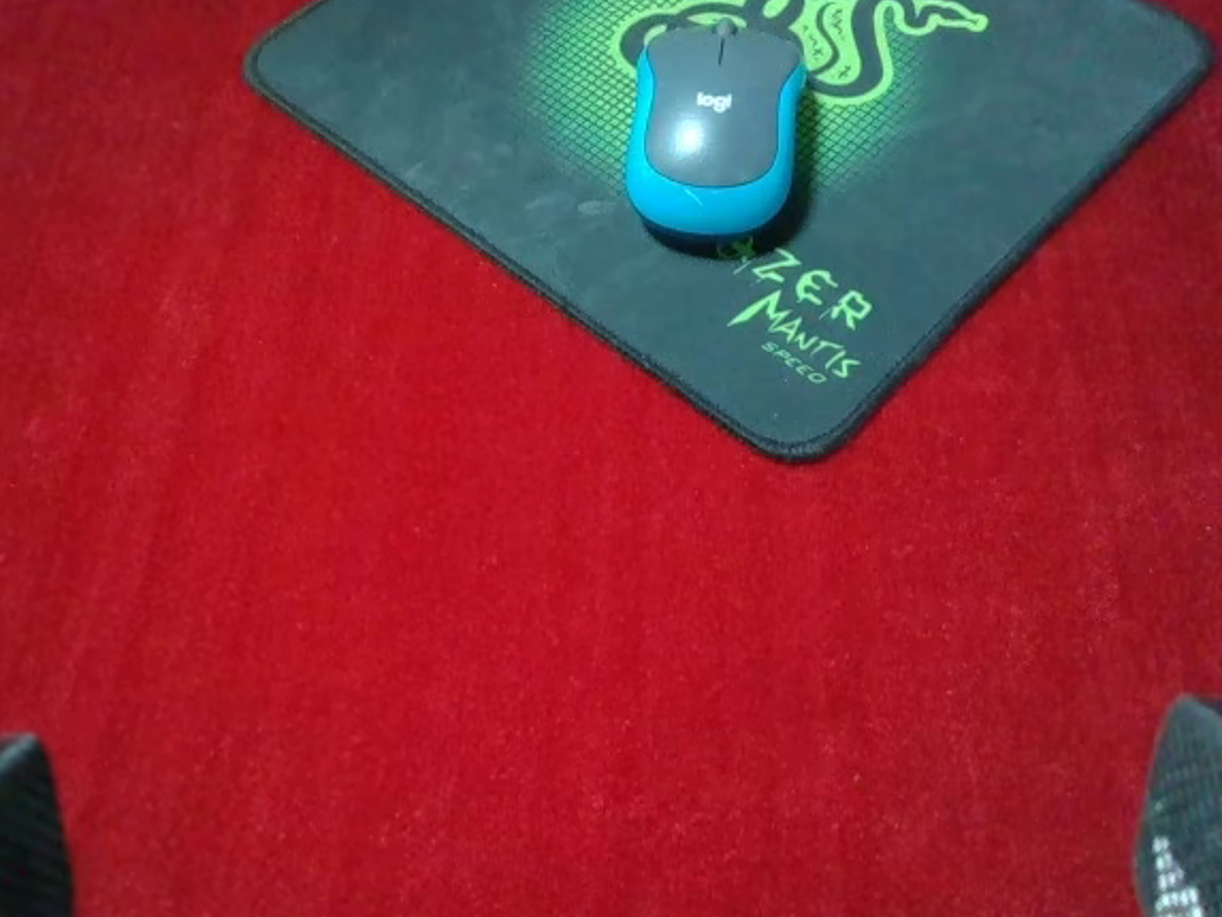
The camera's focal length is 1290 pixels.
Operator: What's the grasp width for the mouse? Give it in cm. Tell me briefly.
Robot: It's about 5.4 centimetres across.
